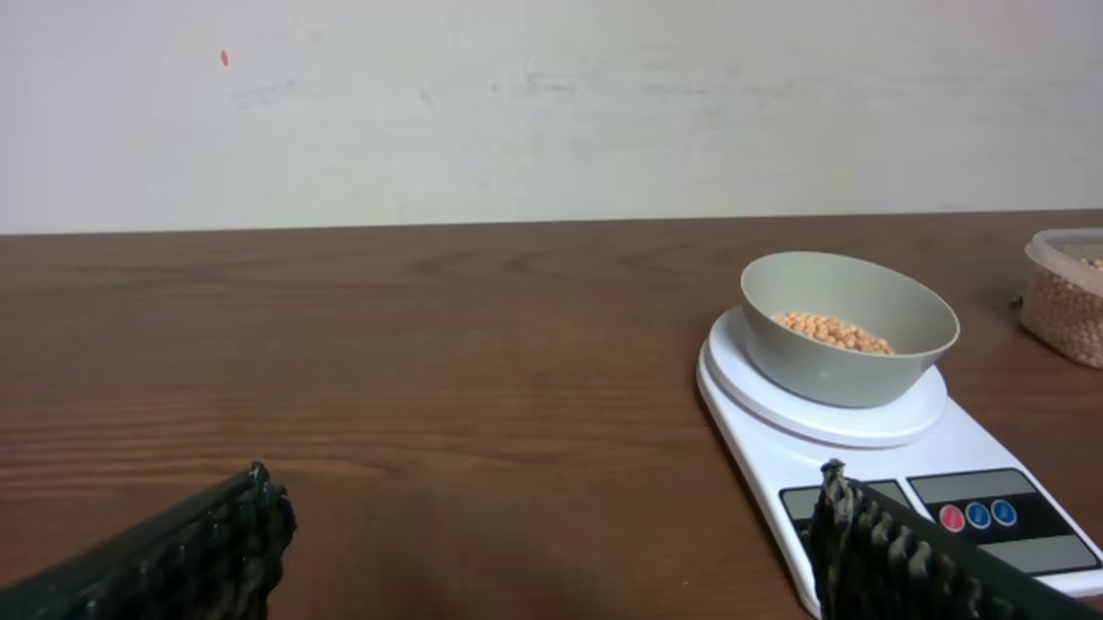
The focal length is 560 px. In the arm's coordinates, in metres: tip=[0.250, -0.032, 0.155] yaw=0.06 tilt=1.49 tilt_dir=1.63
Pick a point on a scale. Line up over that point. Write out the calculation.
Scale: pixel (914, 446)
Spot straight below the gripper: below the image
Offset right in the image ~ 0.205 m
Offset up in the image ~ 0.162 m
Image right, in the arm's axes = (cos(yaw), sin(yaw)) = (cos(0.06), sin(0.06)) = (0.998, 0.060)
Image up, in the arm's axes = (-sin(yaw), cos(yaw)) = (-0.060, 0.998)
Move = offset right * image right + offset up * image up = 0.205 * (0.998, 0.060) + 0.162 * (-0.060, 0.998) = (0.195, 0.174) m
Goal = tip + move = (0.250, -0.032) + (0.195, 0.174) = (0.445, 0.142) m
Distance to move = sqrt(0.195**2 + 0.174**2) = 0.261 m
Lined up before moving (within 0.02 m)? 0.261 >= 0.02, so no
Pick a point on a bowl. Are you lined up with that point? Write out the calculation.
Bowl: pixel (833, 285)
Spot straight below the gripper: below the image
Offset right in the image ~ 0.190 m
Offset up in the image ~ 0.266 m
Image right, in the arm's axes = (cos(yaw), sin(yaw)) = (cos(0.06), sin(0.06)) = (0.998, 0.060)
Image up, in the arm's axes = (-sin(yaw), cos(yaw)) = (-0.060, 0.998)
Move = offset right * image right + offset up * image up = 0.190 * (0.998, 0.060) + 0.266 * (-0.060, 0.998) = (0.174, 0.277) m
Goal = tip + move = (0.250, -0.032) + (0.174, 0.277) = (0.424, 0.245) m
Distance to move = sqrt(0.174**2 + 0.277**2) = 0.327 m
Lined up (within 0.02 m)? 0.327 >= 0.02, so no
